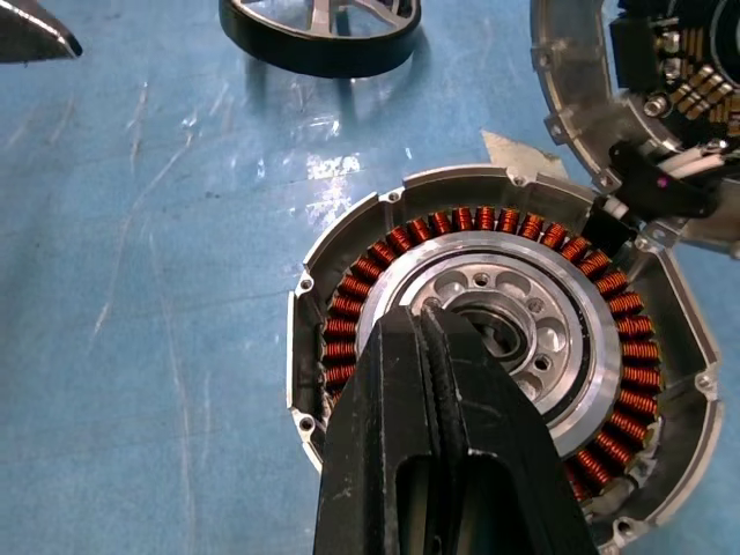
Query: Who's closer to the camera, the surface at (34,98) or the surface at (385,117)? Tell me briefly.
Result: the surface at (385,117)
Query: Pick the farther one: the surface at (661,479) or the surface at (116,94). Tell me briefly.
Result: The surface at (116,94) lies farther out.
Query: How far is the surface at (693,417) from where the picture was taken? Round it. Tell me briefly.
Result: It's roughly 10 centimetres from the lens.
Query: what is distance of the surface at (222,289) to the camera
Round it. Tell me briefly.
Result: About 15 centimetres.
